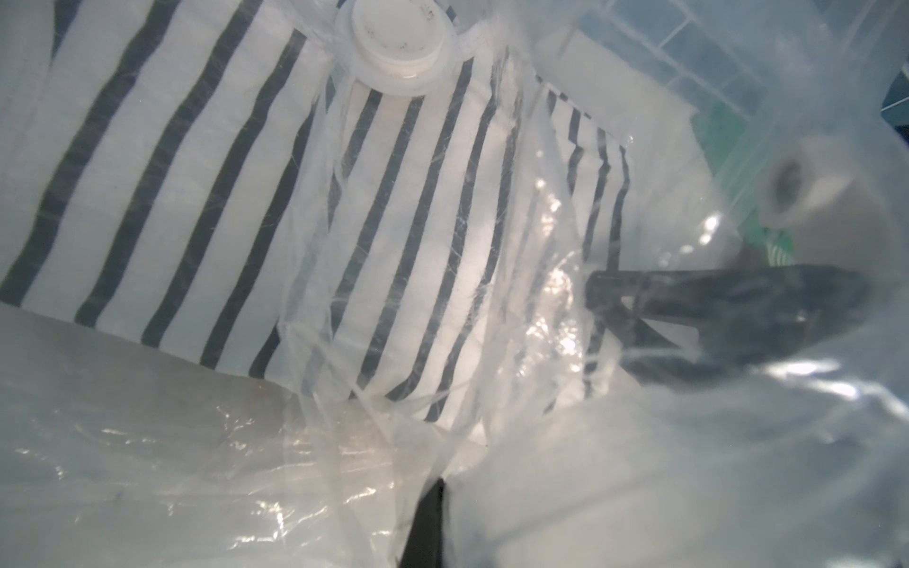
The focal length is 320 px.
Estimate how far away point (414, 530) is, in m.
0.070
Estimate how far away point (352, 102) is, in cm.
15.9
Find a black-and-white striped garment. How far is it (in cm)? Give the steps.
Position in the image: (149, 178)
Edge pixels: (219, 370), (297, 30)
Size in the image = sqrt((297 - 219)^2 + (370 - 30)^2) = 349 px
Real size ≈ 16.1 cm
Depth = focal length * real size / size in the image = 320 * 16.1 / 349 = 14.8 cm
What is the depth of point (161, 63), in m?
0.144
